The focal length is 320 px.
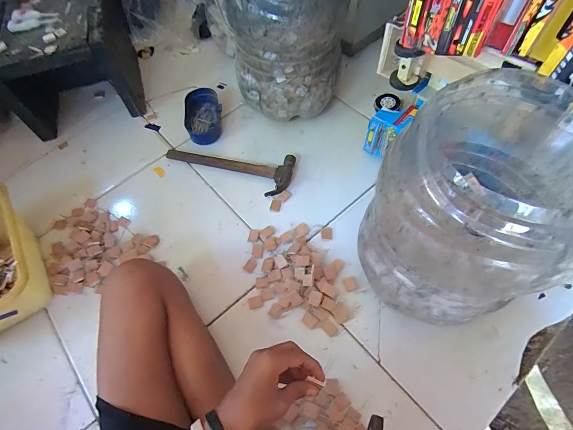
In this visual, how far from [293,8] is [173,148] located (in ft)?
1.305

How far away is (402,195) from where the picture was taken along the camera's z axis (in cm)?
35.5

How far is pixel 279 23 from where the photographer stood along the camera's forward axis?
22.19 inches

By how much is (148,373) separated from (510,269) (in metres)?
0.459

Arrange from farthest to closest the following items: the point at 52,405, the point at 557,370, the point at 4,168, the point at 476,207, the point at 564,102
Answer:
1. the point at 4,168
2. the point at 557,370
3. the point at 52,405
4. the point at 564,102
5. the point at 476,207

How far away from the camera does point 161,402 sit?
0.443 meters

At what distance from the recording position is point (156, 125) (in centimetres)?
81.6

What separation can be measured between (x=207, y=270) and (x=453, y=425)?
47.0 centimetres

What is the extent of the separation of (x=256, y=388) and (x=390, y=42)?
0.595 m

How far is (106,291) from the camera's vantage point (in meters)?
0.500

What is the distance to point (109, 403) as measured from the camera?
0.412 m

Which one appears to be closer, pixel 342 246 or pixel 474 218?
pixel 474 218

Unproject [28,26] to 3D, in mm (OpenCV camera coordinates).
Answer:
(-565, -413, 699)

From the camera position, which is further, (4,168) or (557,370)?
(4,168)

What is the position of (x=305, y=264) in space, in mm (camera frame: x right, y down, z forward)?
(35, 91, 592)

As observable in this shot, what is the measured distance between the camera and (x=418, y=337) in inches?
21.39

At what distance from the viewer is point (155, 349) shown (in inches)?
18.01

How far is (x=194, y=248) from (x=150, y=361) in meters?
0.238

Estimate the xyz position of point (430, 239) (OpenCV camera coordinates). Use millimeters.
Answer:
(148, 25, 338)

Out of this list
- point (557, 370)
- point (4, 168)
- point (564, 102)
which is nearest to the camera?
point (564, 102)

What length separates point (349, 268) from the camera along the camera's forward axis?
605mm

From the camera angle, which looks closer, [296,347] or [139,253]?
[296,347]

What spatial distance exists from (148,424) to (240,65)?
2.140 feet
